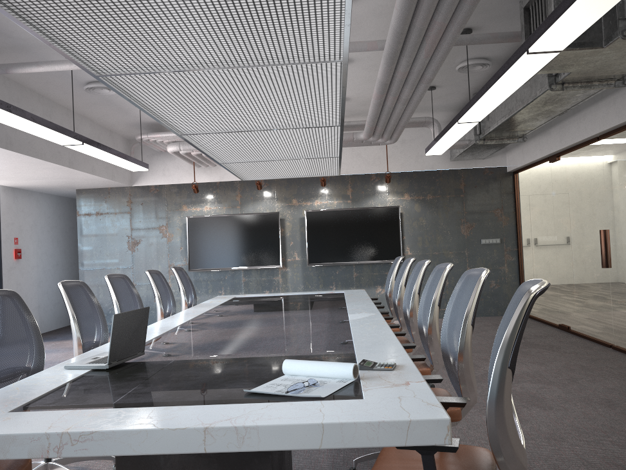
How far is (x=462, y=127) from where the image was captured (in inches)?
225

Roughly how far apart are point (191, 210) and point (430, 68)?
601 cm

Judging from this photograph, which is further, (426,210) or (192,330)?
(426,210)

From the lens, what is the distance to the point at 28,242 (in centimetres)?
1000

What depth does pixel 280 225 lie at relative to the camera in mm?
9874

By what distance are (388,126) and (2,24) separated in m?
4.38

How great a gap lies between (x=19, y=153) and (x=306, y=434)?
5.85 meters

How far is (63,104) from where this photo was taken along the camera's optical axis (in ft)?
24.5

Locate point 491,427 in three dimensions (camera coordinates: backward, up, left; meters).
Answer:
(-1.94, -0.65, -0.60)

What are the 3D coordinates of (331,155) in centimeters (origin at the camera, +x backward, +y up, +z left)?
(-623, 87, -20)

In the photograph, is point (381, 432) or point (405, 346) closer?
point (381, 432)

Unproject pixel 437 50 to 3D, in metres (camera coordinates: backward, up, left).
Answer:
(-4.50, 1.45, -0.98)

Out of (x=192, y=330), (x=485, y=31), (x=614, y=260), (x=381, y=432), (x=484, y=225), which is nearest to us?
(x=381, y=432)

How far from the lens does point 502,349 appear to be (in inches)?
75.9

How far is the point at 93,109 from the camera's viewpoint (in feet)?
25.5

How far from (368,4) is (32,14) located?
125 inches

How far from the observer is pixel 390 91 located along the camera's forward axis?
18.4 ft

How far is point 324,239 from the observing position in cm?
972

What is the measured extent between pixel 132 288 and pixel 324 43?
3531mm

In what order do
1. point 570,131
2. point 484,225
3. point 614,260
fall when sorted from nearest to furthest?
point 614,260 → point 570,131 → point 484,225

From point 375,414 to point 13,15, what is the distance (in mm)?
2055

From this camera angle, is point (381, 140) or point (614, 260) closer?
point (614, 260)

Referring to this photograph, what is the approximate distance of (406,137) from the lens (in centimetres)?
982
